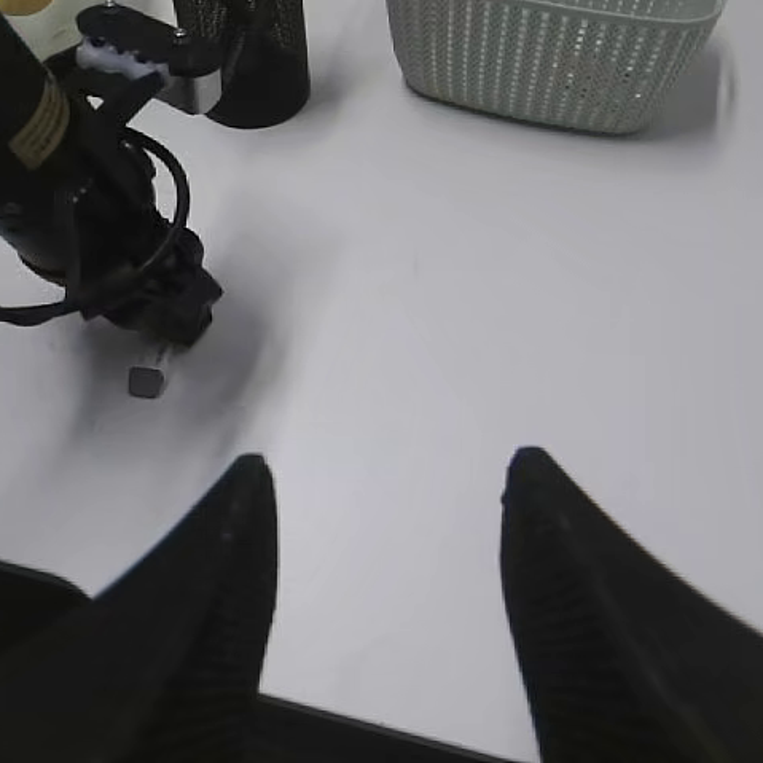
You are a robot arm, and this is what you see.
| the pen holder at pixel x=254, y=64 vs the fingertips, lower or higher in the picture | higher |
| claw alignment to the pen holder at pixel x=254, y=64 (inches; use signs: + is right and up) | [-3, +1] |
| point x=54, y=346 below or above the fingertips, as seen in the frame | above |
